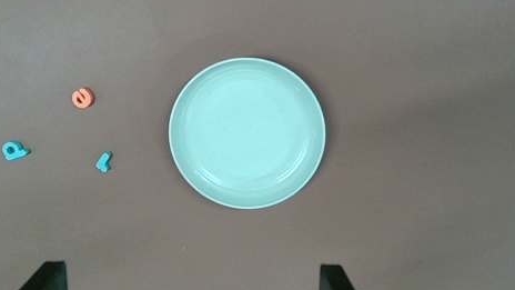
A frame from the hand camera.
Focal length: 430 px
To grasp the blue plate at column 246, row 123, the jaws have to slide right.
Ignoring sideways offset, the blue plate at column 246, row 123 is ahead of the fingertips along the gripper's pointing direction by 16in.
